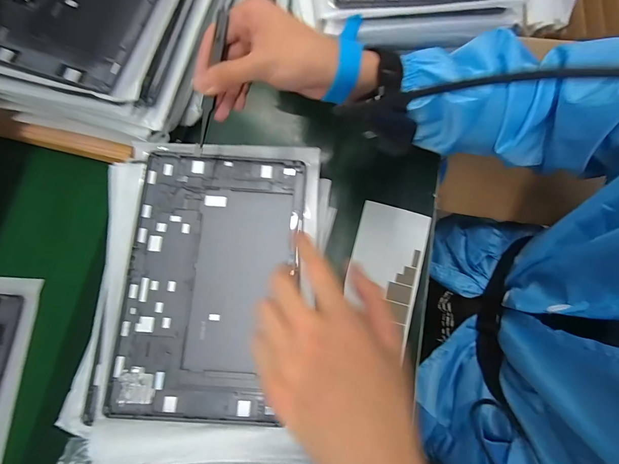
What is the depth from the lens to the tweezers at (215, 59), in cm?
28.4
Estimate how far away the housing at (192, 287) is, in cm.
32.5
